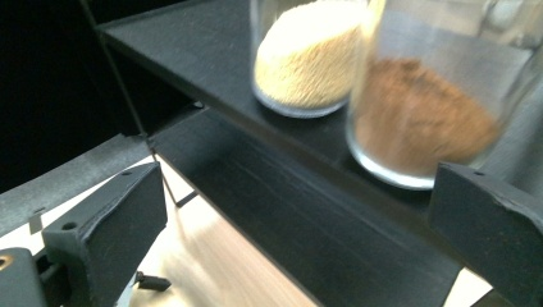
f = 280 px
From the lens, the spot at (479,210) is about 2.9 inches away.
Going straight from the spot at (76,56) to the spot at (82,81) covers 4.0 inches.
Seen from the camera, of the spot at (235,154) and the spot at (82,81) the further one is the spot at (82,81).
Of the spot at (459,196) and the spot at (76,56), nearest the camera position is the spot at (459,196).
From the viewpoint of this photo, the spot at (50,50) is 39.8 inches away.
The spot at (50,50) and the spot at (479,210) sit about 52.5 inches from each other.
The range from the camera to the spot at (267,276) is 15.9 inches.
